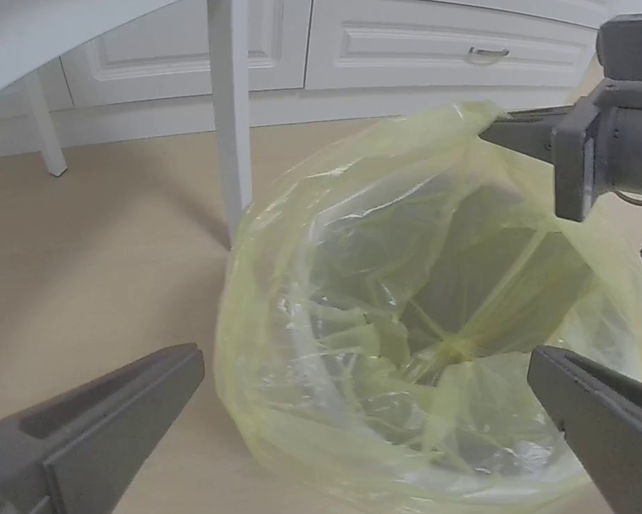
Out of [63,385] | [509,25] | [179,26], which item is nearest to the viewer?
[63,385]

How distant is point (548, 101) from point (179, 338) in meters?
1.023

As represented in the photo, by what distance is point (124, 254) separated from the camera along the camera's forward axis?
472 mm

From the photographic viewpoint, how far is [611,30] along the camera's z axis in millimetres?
112

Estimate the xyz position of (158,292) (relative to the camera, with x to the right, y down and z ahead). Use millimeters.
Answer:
(-204, 49, 447)

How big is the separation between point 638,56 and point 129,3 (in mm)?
254

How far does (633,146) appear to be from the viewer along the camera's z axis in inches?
5.15

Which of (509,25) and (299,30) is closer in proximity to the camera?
(299,30)

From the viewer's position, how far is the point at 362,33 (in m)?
0.535

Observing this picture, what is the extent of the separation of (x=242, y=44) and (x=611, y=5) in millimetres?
931

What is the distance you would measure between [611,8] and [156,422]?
3.592 ft

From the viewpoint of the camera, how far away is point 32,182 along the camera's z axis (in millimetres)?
520

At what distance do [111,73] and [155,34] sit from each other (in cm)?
9.9

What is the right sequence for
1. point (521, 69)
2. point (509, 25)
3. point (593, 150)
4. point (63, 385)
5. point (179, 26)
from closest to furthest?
1. point (593, 150)
2. point (63, 385)
3. point (179, 26)
4. point (509, 25)
5. point (521, 69)

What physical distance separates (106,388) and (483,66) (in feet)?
2.719

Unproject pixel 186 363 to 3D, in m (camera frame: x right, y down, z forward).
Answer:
(-0.036, 0.029, 0.097)

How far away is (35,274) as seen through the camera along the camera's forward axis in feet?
1.431

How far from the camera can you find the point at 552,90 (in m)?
0.781

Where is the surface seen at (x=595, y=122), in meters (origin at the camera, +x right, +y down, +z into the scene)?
(0.130, -0.058, 0.133)

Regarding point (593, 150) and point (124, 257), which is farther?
point (124, 257)

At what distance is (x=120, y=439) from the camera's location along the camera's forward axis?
0.072 meters

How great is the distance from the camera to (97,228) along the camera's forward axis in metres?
0.490

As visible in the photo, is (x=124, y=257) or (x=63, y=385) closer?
(x=63, y=385)
